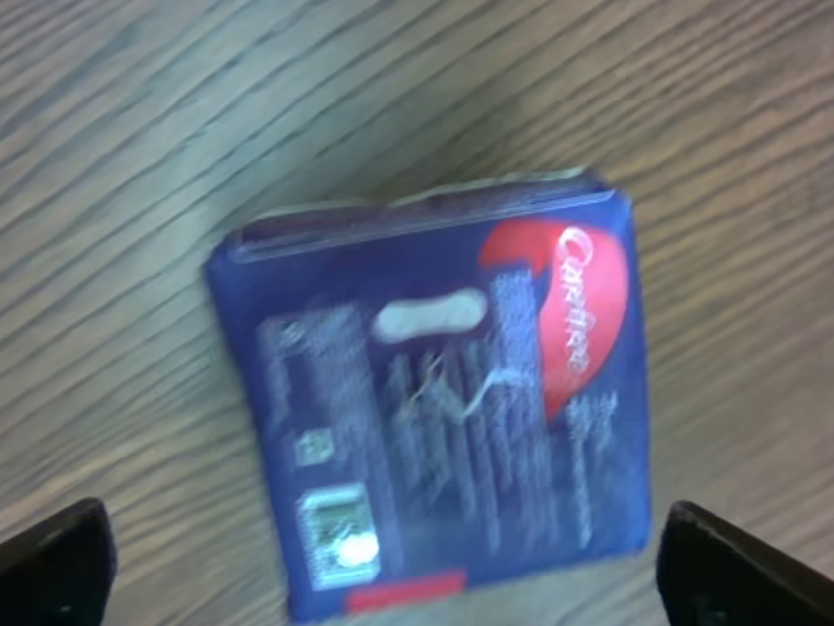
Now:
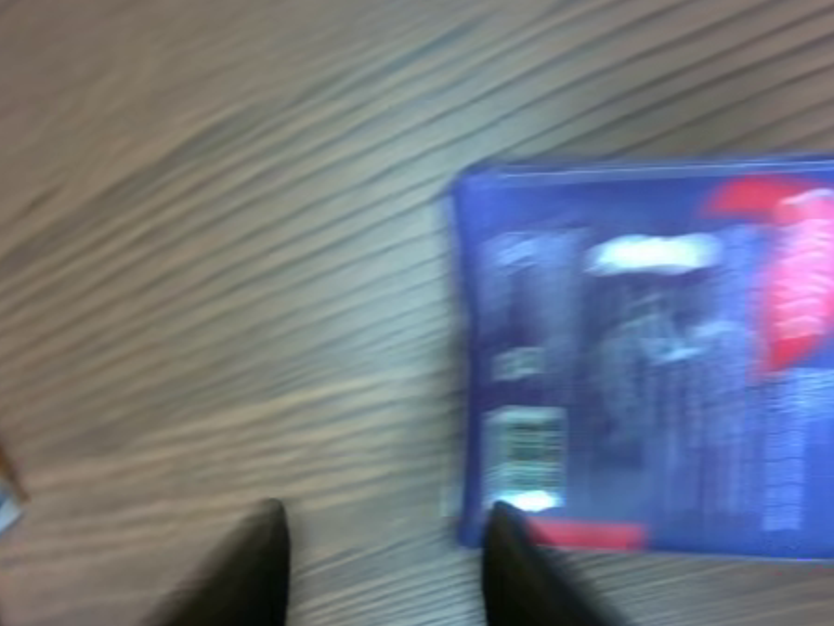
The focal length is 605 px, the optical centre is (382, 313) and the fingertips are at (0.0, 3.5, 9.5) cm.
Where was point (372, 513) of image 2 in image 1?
[181, 573]
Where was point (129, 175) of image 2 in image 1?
out of view
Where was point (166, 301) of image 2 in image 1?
out of view
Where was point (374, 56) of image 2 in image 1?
[24, 86]
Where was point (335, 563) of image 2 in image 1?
out of view
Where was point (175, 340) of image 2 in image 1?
out of view
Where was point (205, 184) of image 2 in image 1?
out of view
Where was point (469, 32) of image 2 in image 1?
[125, 46]
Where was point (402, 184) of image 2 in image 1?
[108, 227]
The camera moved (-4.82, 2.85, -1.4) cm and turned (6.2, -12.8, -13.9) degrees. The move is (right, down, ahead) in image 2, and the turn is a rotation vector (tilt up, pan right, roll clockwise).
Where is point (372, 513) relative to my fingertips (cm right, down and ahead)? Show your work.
Match in image 1: (181, 573)
Lens distortion: small
With the camera's turn undone = (181, 573) rotated by (-6.2, 12.8, 13.9) degrees = (253, 595)
Parallax in x = 253 - 372 = -119 px
Pixels from centre = 253 - 382 = -129 px
Depth = (focal length · move right - pixels from centre · move ahead) / parallax = (605 · (-4.82) - (-129) · (-1.4)) / (-119) = (-2916.1 - 180.6) / (-119) = -3096.7 / (-119) = 26.0 cm
Right of the camera = (x - centre x) · depth / focal length = (372 - 382) · 26.0 / 605 = -0.4 cm
Down from the camera = (y - centre y) · depth / focal length = (513 - 313) · 26.0 / 605 = 8.6 cm
Offset = (right, down, depth) - fingertips = (-0.4, 8.6, 26.0) - (0.0, 3.5, 9.5) = (-0.4, 5.1, 16.5) cm
Between the fingers? no
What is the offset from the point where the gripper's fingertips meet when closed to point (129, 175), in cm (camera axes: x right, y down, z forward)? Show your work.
Match in image 1: out of view, so can't triangulate
Depth by eye ≈ 26.0 cm
Right of the camera = (x - centre x) · depth / focal length = (129 - 382) · 26.0 / 605 = -10.9 cm
Down from the camera = (y - centre y) · depth / focal length = (175 - 313) · 26.0 / 605 = -5.9 cm
Offset = (right, down, depth) - fingertips = (-10.9, -5.9, 26.0) - (0.0, 3.5, 9.5) = (-10.9, -9.4, 16.5) cm
Between the fingers? no
